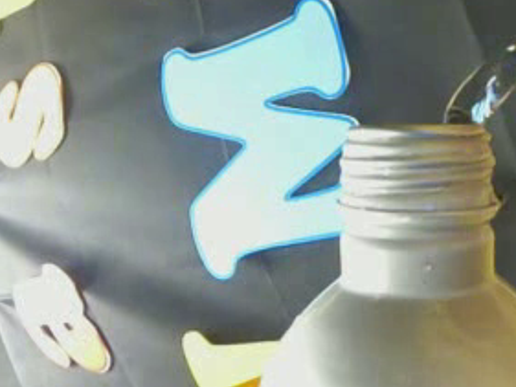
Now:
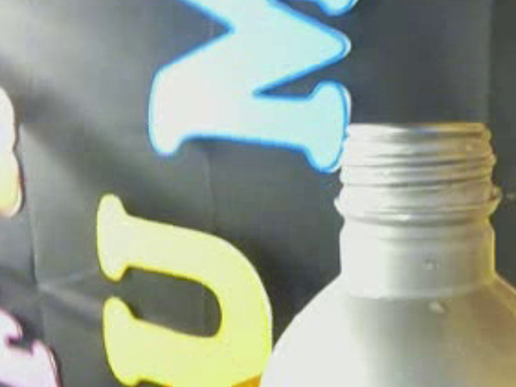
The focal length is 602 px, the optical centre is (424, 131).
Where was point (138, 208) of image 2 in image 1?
[220, 335]
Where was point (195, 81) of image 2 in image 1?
[228, 203]
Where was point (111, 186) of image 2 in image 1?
[187, 323]
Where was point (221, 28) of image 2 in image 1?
[233, 145]
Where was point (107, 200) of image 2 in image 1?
[189, 337]
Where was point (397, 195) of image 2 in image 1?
moved
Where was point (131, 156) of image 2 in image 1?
[195, 290]
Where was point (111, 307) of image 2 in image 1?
out of view
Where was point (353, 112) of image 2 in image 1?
hidden
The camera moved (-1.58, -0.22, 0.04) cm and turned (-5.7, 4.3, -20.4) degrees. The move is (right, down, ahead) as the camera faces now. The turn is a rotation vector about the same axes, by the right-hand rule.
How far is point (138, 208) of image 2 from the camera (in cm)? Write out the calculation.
In image 1: (220, 335)
Lens distortion: too large to triangulate
Estimated depth: about 74.7 cm
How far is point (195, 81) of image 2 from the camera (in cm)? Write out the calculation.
In image 1: (228, 203)
Lens distortion: too large to triangulate
Estimated depth: about 72.6 cm
